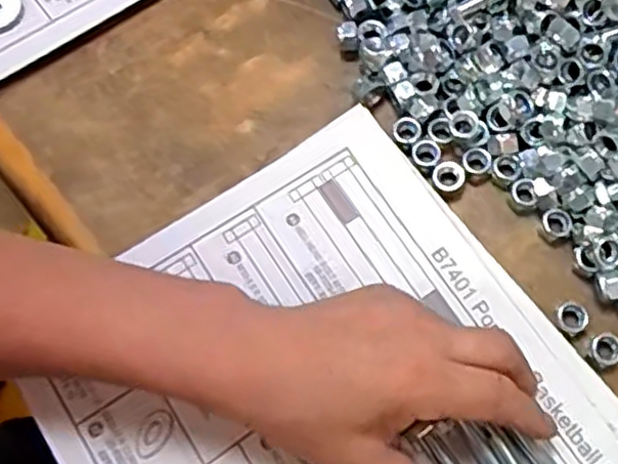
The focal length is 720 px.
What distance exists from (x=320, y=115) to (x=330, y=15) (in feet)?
0.241

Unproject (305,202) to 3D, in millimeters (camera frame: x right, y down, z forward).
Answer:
(-1, -17, 412)

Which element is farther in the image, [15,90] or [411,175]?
[15,90]

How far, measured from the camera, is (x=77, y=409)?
0.389m

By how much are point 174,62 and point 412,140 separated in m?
0.157

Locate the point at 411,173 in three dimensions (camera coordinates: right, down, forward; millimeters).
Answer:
(59, -34, 412)

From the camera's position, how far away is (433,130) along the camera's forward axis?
0.425 m

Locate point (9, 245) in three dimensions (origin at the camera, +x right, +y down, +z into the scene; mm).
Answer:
(-125, 4, 342)

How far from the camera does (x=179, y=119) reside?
454mm

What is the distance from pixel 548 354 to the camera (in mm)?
371

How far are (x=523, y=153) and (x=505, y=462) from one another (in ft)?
0.558

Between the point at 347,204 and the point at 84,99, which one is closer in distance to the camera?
the point at 347,204

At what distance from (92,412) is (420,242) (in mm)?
183

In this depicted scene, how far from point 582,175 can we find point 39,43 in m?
0.335

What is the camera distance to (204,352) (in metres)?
0.317

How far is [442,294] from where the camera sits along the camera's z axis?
38.8 cm

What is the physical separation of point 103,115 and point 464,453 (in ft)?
0.926

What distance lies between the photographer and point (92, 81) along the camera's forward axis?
0.464 m

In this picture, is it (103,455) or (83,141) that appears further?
(83,141)

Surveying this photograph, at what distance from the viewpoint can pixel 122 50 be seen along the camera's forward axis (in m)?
0.469

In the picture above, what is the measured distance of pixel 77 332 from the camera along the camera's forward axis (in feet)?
1.053
